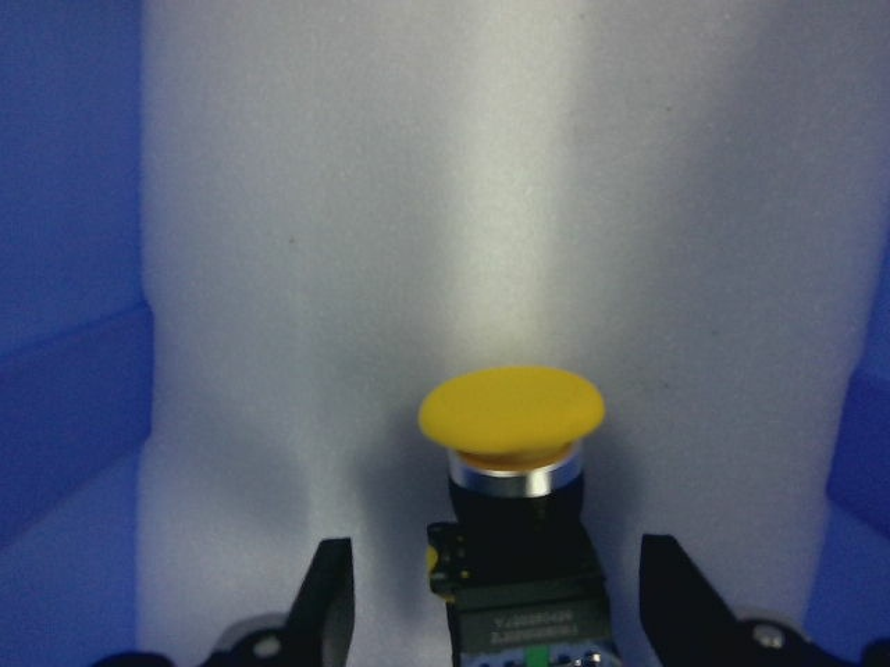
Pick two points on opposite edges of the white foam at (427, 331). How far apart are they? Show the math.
Actual size ≈ 17.0 cm
Edges: (158, 331), (863, 333)
Apparent size = √((863 - 158)² + (333 - 331)²) = 705 px
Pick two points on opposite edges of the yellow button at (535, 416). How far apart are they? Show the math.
Actual size ≈ 4.2 cm
Edges: (419, 416), (604, 416)
Apparent size = 604 - 419 = 185 px
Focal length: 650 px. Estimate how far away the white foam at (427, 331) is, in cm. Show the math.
Depth = focal length × actual size / apparent size = 650 × 17.0 / 705 = 15.7 cm
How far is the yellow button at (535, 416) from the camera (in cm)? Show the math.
Depth = focal length × actual size / apparent size = 650 × 4.2 / 185 = 14.8 cm
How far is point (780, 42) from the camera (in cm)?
14.5
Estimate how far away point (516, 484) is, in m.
0.13
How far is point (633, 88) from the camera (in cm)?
14.6
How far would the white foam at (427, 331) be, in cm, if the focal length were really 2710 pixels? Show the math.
Depth = focal length × actual size / apparent size = 2710 × 17.0 / 705 = 65.3 cm
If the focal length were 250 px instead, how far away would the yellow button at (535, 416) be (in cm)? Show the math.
Depth = focal length × actual size / apparent size = 250 × 4.2 / 185 = 5.7 cm
